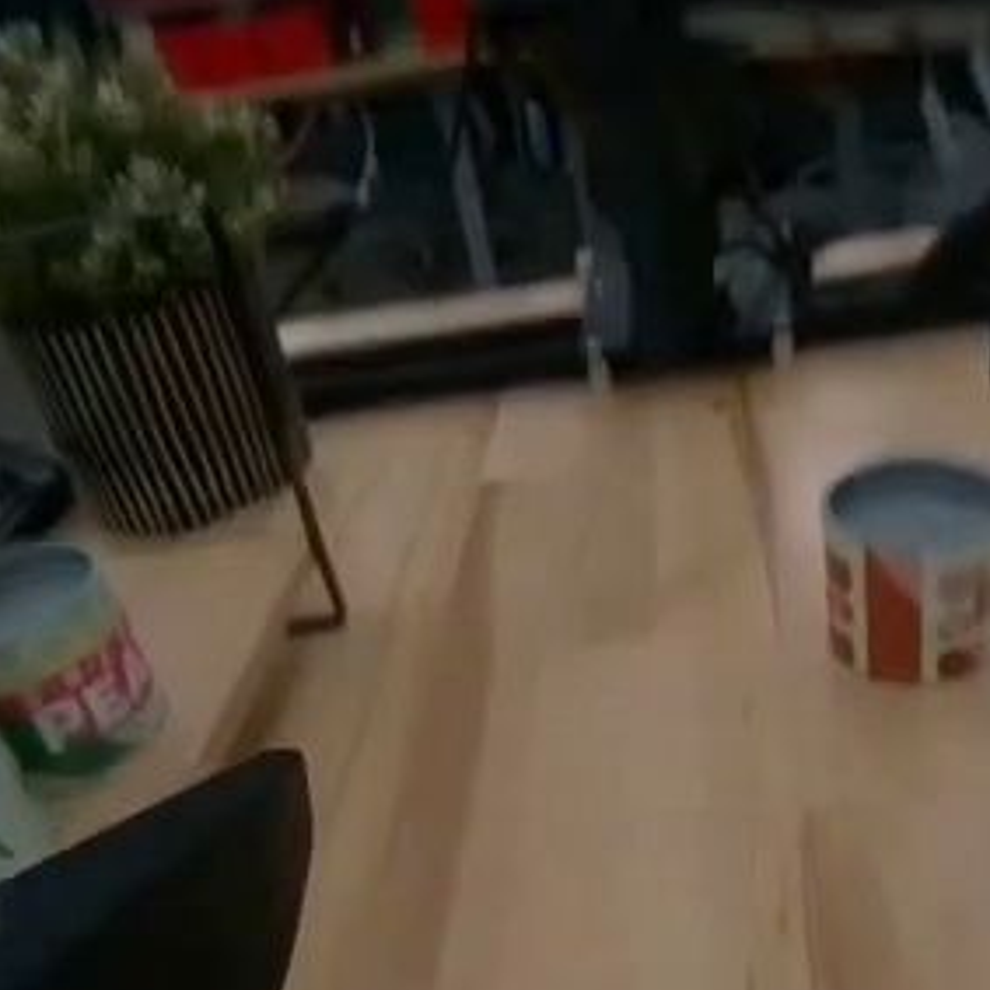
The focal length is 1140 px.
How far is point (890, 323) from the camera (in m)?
0.67
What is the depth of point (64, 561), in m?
0.36
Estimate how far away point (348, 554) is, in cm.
55.0
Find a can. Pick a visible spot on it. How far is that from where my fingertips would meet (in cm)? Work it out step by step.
Where the fingertips would meet: at (713, 821), depth ~ 11.0 cm
Can: at (918, 508), depth ~ 40.1 cm
Forward = object depth - fingertip depth = 40.1 - 11.0 = 29.1 cm
Right of the fingertips ~ 10.0 cm
Down from the fingertips ~ -6.0 cm
Distance = sqrt(forward**2 + right**2 + down**2) = sqrt(29.1**2 + 10.0**2 + (-6.0)**2) = 31.3 cm
